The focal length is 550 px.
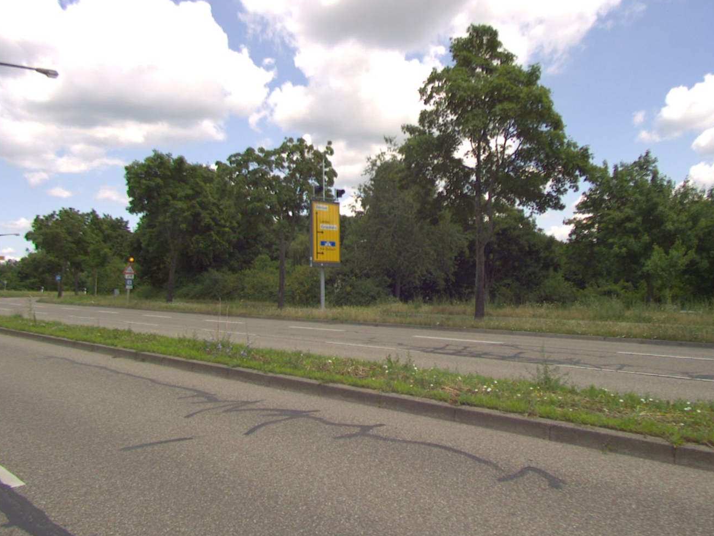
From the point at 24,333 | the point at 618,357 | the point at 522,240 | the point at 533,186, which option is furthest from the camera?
the point at 522,240

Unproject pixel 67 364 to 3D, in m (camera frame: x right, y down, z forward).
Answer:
(-5.54, 1.79, 10.62)

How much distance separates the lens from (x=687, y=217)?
3138cm

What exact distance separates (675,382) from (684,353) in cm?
580

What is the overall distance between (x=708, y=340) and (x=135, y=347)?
1435 cm

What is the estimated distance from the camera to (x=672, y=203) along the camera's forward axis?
33818 millimetres

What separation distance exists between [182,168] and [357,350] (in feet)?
89.1

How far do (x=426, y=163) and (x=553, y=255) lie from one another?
25190mm

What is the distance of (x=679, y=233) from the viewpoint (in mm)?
31483

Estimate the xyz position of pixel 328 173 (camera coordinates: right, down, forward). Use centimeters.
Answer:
(-155, -512, 3044)

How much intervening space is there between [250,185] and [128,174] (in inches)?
542

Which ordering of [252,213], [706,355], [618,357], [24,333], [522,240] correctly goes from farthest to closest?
[522,240], [252,213], [24,333], [706,355], [618,357]

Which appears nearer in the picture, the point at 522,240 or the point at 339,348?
the point at 339,348

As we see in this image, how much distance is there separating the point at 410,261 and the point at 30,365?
24.6 metres

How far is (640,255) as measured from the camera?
1292 inches

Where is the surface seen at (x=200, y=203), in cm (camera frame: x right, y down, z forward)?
(-1042, -417, 3672)

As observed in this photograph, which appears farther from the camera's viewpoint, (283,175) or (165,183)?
(165,183)

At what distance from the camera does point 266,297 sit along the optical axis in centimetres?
3914

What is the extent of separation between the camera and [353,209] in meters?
35.9

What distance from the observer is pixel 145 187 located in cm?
3440

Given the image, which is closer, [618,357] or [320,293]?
[618,357]

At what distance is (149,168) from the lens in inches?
1374

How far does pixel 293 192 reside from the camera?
2789cm
